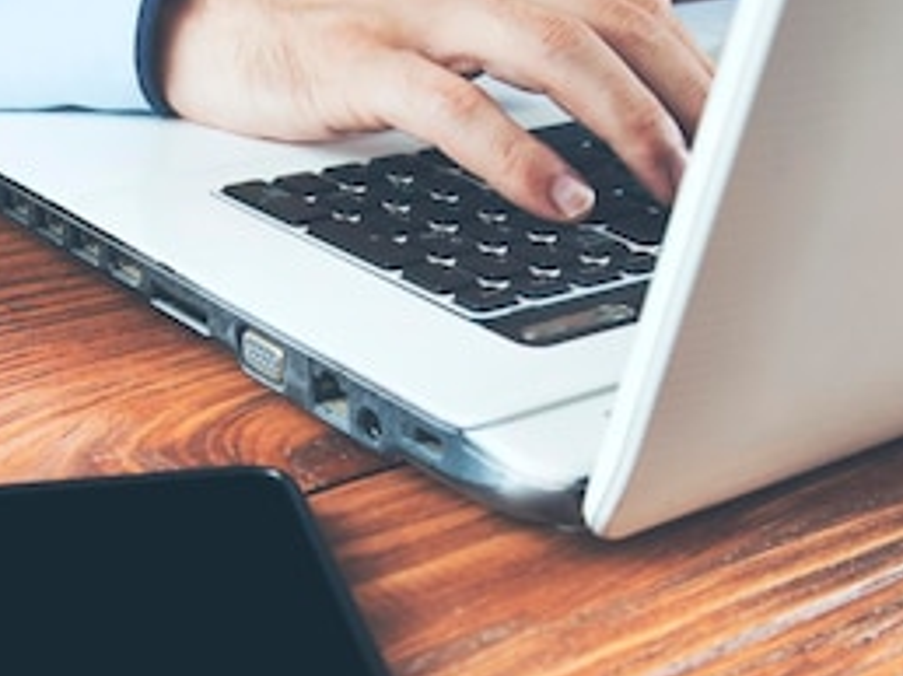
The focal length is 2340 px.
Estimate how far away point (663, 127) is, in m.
0.62
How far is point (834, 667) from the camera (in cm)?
47.2
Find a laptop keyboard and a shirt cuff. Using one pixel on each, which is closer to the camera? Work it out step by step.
Laptop keyboard: at (481, 236), depth ≈ 59.8 cm
Shirt cuff: at (159, 5), depth ≈ 71.5 cm
Comparison: 59.8 < 71.5
Closer: laptop keyboard
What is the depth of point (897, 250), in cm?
46.6
